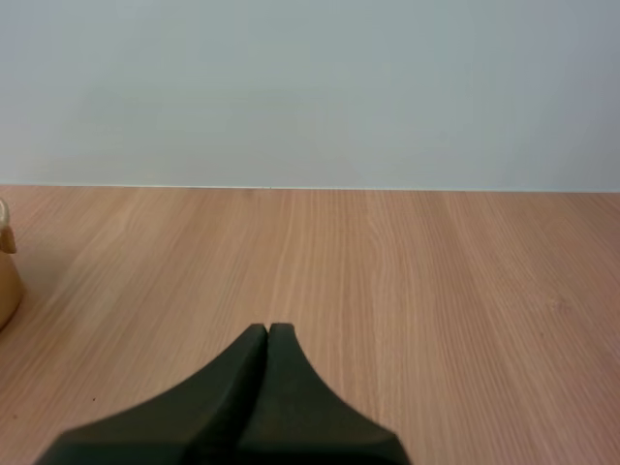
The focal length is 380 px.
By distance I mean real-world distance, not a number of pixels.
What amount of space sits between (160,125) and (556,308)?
401 millimetres

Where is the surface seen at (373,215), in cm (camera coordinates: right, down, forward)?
(6.2, -2.1, 38.3)

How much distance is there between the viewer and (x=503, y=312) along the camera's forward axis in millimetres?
277

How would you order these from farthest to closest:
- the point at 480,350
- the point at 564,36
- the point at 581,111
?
the point at 581,111 → the point at 564,36 → the point at 480,350

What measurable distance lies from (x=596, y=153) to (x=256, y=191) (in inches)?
14.13

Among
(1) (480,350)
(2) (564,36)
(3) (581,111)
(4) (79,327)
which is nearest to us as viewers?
(1) (480,350)

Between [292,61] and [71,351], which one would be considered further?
[292,61]

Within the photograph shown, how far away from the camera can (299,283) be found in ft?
1.013

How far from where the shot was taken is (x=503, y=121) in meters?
0.366

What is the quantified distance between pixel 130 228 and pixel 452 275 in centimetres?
31.1

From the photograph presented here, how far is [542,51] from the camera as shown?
32.6cm

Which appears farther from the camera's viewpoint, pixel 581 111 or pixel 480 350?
pixel 581 111

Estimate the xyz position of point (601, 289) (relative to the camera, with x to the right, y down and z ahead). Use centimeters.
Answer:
(22.7, 4.2, 29.3)

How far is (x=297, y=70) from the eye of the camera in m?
0.350

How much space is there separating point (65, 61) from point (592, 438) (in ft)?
1.665

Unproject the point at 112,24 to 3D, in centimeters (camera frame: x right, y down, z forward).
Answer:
(-18.1, -19.2, 33.7)

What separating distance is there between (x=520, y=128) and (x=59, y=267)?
455mm

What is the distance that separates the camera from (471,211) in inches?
15.13

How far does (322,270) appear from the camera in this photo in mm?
320

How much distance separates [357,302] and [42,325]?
24.0cm

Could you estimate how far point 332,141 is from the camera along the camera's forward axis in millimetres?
393

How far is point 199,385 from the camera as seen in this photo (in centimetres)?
7.3
